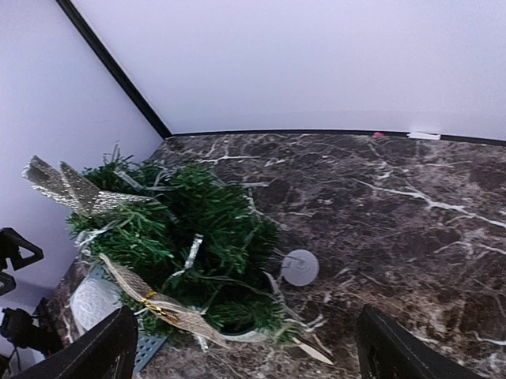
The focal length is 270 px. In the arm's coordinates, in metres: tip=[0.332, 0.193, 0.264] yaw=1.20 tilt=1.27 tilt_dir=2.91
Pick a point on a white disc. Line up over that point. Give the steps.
White disc: at (299, 268)
Spot straight below the gripper: (338, 373)
Gap right in the image: about -0.030 m
Gap up in the image: about 0.151 m
Image right, in the arm's axes = (cos(yaw), sin(yaw)) = (cos(1.20), sin(1.20)) = (0.362, 0.932)
Image up, in the arm's axes = (-sin(yaw), cos(yaw)) = (-0.932, 0.362)
Move = gap right * image right + gap up * image up = -0.030 * (0.362, 0.932) + 0.151 * (-0.932, 0.362) = (-0.152, 0.027) m
Goal = tip + move = (0.332, 0.193) + (-0.152, 0.027) = (0.180, 0.220) m
Length of the move = sqrt((-0.152)^2 + 0.027^2) = 0.154 m
Lined up before the move (within 0.02 m)? 0.154 >= 0.02, so no
